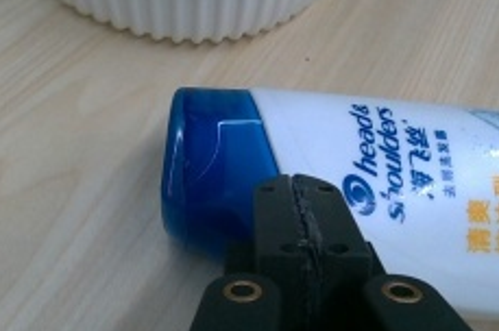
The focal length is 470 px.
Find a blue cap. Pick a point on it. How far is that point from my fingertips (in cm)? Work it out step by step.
Where the fingertips would meet: pixel (291, 214), depth ≈ 11.4 cm
Blue cap: pixel (221, 160), depth ≈ 9.9 cm
Ahead = object depth - fingertip depth = 9.9 - 11.4 = -1.5 cm
Right of the fingertips ≈ -1.6 cm
Down from the fingertips ≈ -1.2 cm
Total distance = sqrt(ahead^2 + right^2 + down^2) = sqrt((-1.5)^2 + (-1.6)^2 + (-1.2)^2) = 2.5 cm
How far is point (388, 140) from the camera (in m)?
0.119
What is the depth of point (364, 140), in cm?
10.7
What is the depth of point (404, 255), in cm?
9.9
